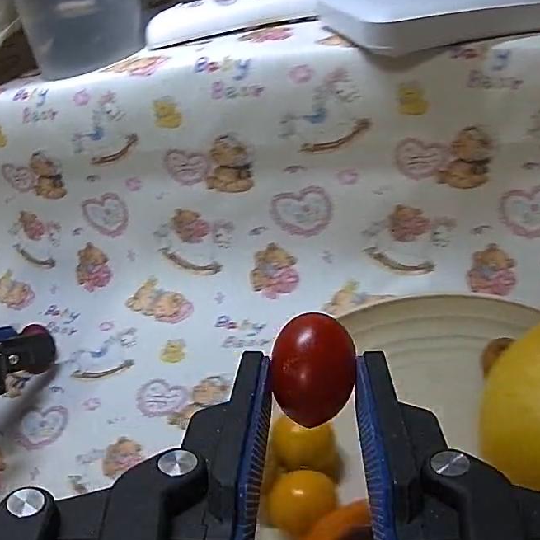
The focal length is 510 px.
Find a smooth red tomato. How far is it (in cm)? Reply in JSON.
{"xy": [312, 368], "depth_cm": 11.8}
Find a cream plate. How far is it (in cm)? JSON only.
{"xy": [428, 330], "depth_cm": 25.7}
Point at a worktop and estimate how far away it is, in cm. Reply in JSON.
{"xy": [395, 207], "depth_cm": 28.3}
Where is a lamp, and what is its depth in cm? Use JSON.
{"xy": [443, 8], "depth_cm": 21.8}
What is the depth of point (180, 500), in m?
0.07
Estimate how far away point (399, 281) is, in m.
0.30
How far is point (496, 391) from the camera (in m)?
0.17
